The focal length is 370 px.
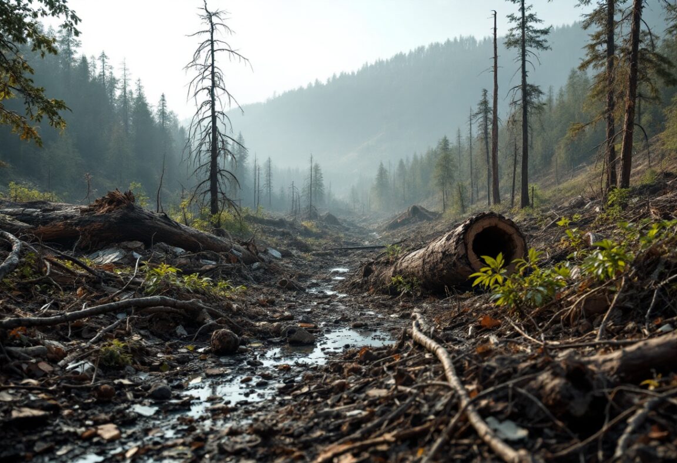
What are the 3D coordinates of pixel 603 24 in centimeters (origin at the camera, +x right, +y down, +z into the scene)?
(1087, -847, 1522)

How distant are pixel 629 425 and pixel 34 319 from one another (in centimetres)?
508

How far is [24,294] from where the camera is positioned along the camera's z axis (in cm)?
533

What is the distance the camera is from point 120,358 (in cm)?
408

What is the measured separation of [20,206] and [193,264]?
5.31m

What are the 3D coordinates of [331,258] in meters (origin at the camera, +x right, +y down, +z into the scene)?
(-0.38, 1.40, 19.45)

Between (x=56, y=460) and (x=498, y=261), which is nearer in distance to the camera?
(x=56, y=460)

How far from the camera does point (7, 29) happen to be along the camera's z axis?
6.27 meters

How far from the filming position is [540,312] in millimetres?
4078

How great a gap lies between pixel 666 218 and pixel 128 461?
27.1ft

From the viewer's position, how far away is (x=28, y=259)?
236 inches

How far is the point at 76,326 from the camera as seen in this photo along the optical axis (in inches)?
185

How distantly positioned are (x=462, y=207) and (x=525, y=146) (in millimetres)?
21669

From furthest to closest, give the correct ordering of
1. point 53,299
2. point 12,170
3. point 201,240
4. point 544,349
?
point 12,170
point 201,240
point 53,299
point 544,349

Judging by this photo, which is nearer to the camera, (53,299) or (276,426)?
(276,426)

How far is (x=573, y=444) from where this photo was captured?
6.05 feet

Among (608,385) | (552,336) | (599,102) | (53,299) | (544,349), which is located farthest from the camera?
(599,102)

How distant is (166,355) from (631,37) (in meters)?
15.0

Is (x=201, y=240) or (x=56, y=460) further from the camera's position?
(x=201, y=240)

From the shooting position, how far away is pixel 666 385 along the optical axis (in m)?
2.00

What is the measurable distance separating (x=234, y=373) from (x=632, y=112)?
45.0 ft

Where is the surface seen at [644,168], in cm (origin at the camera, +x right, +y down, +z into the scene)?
(2390, -494, 2902)

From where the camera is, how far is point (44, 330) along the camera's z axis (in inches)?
171
